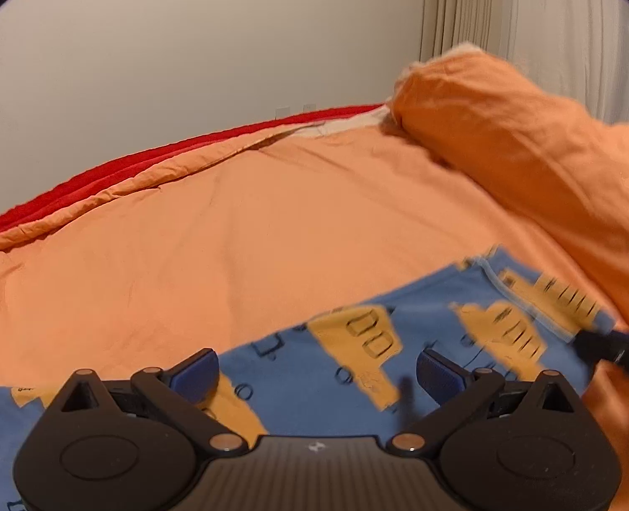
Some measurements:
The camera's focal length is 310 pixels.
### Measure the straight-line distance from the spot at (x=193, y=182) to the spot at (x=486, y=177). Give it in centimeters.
34.3 centimeters

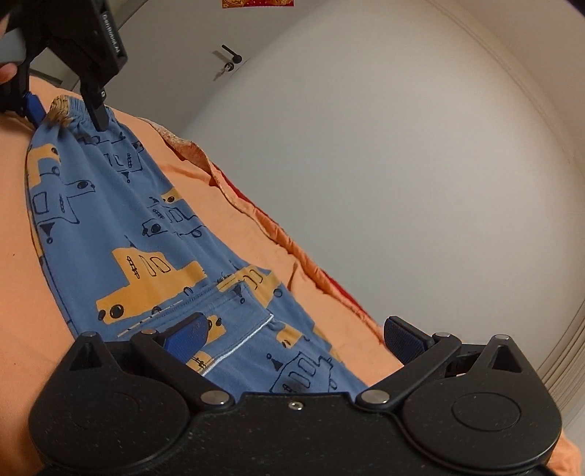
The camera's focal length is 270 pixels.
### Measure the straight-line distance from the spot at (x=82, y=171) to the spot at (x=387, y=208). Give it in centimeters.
140.7 centimeters

